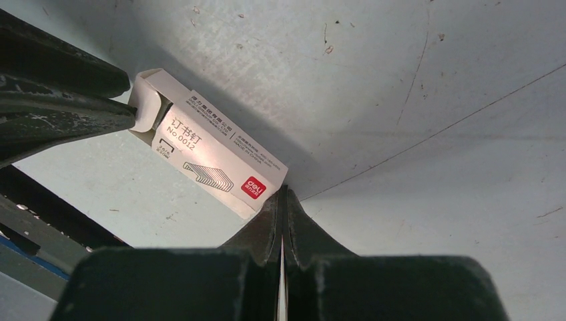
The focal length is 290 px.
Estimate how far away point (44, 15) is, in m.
0.115
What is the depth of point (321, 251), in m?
0.073
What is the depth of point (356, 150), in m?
0.128
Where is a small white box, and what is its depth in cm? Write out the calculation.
Location: (195, 138)
Endpoints: (133, 87), (268, 197)
Size in pixels = √((268 − 133)² + (197 − 87)²) = 174 px
Real size ≈ 7.1 cm
Depth = focal length × real size / size in pixels = 290 × 7.1 / 174 = 11.8 cm
